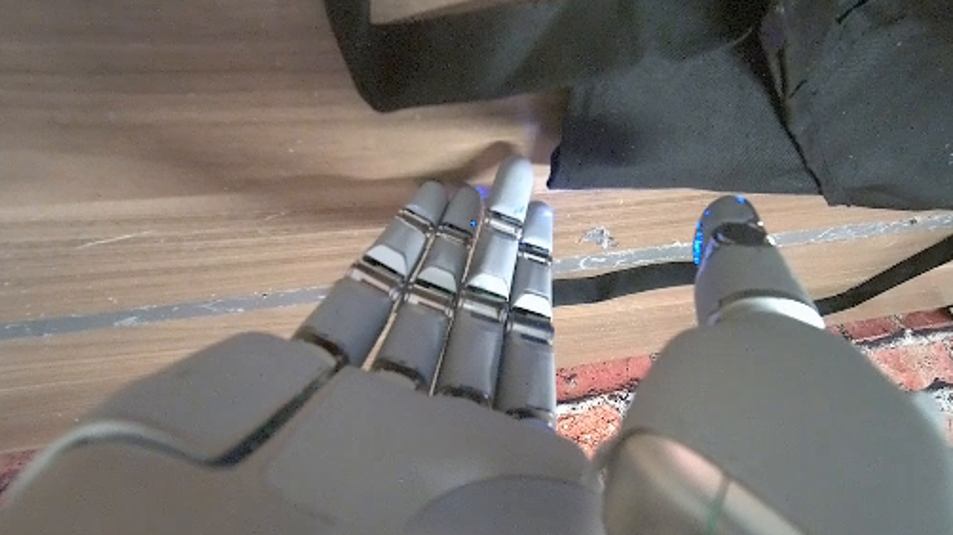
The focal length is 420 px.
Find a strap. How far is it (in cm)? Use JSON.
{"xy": [540, 44], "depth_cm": 11.6}
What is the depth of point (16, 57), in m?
0.101
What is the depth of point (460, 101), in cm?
12.2
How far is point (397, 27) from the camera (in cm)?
10.8
